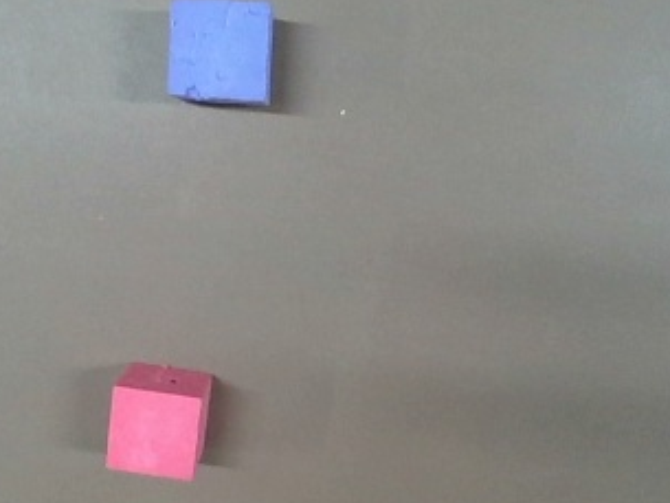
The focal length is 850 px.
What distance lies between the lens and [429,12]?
582 millimetres

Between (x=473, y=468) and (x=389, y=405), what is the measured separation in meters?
0.079

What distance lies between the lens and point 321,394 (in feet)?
2.008

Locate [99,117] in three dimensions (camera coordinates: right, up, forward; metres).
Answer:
(-0.162, 0.092, 0.582)

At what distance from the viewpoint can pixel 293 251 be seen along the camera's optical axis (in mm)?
599

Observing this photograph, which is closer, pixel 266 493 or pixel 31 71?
pixel 31 71

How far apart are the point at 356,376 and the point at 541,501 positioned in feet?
0.546

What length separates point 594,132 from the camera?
596 millimetres

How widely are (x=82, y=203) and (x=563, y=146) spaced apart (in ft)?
1.095

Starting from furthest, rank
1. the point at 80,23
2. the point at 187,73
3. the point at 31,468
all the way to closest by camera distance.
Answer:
the point at 31,468, the point at 80,23, the point at 187,73

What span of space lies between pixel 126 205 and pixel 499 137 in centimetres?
26.1

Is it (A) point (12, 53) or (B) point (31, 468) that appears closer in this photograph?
(A) point (12, 53)

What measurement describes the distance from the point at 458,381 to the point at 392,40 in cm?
24.1

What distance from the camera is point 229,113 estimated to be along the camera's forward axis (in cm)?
58.5

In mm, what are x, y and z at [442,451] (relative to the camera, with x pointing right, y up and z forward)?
(78, -146, 620)

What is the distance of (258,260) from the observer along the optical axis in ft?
1.964

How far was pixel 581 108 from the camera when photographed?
0.594 metres

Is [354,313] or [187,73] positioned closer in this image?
[187,73]

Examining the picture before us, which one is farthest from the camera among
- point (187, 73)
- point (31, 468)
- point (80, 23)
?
point (31, 468)

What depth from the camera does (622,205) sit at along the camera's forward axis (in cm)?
60.3

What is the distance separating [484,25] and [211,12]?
18.5 centimetres

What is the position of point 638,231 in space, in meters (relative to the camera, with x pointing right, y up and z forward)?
(0.208, 0.013, 0.605)

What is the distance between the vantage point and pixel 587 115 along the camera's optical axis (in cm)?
59.4
